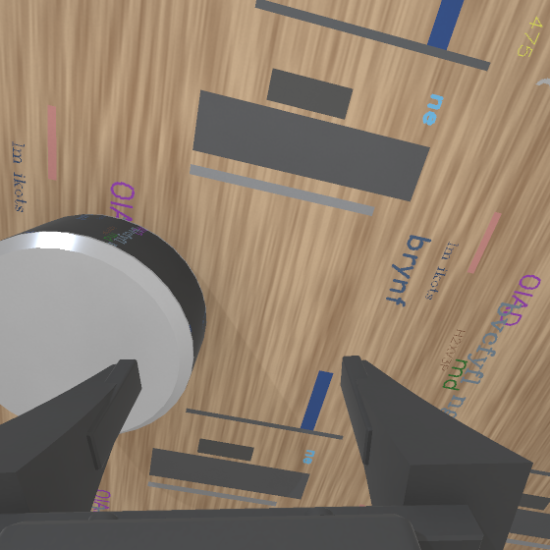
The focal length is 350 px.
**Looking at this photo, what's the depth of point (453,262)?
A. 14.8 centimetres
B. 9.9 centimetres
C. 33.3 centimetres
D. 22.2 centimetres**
A.

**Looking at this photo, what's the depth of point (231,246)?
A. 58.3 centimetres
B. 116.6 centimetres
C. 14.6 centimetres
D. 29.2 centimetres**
C.

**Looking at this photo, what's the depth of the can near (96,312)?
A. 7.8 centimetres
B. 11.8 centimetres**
B.

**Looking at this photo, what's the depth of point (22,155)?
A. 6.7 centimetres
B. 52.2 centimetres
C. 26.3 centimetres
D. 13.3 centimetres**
D.

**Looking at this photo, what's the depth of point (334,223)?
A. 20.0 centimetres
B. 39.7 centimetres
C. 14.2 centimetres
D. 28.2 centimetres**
C.

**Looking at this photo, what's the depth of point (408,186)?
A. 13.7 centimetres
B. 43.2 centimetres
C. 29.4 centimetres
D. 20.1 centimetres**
A.

